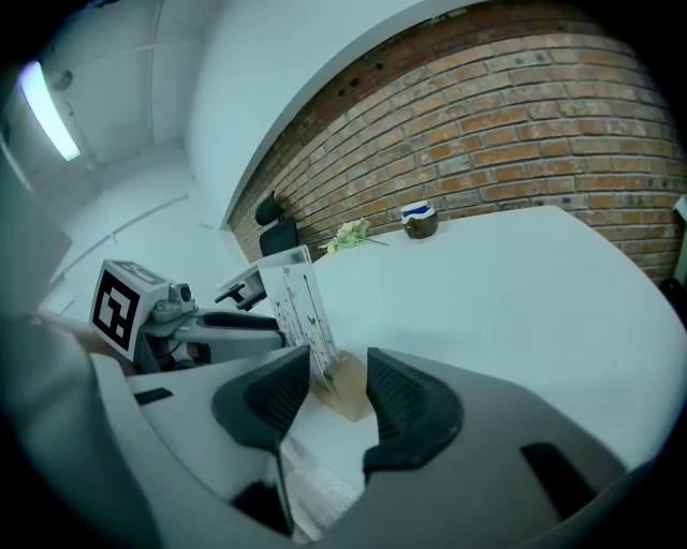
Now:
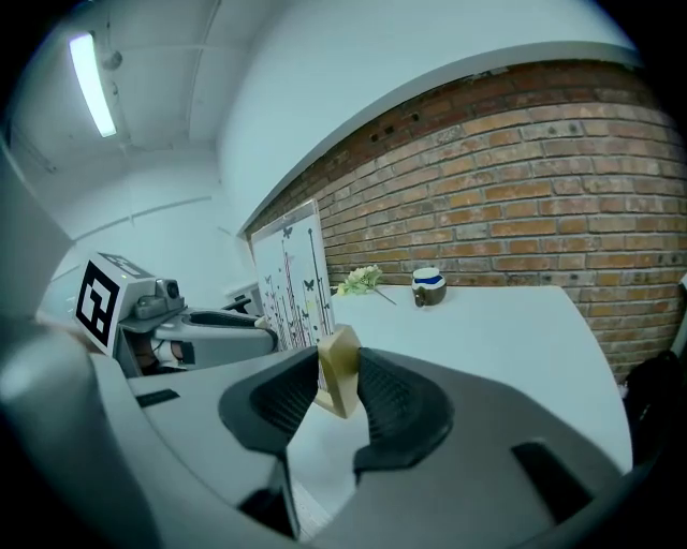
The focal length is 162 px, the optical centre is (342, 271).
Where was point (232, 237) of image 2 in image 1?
[216, 230]
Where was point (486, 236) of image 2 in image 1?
[470, 167]
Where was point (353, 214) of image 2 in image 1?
[332, 173]
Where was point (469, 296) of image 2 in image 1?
[464, 226]
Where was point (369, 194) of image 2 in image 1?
[345, 148]
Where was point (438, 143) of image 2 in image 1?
[405, 85]
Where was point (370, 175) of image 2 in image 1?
[343, 129]
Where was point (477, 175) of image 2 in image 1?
[449, 109]
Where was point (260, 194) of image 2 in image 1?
[235, 177]
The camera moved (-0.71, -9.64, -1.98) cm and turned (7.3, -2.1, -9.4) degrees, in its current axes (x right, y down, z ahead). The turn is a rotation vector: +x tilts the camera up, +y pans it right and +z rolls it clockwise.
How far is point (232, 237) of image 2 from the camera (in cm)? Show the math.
In image 1: (216, 230)
Lens distortion: too large to triangulate
Depth by eye ≈ 221.7 cm
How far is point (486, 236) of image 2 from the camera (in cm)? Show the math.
In image 1: (470, 167)
Lens distortion: too large to triangulate
Depth by eye ≈ 43.9 cm
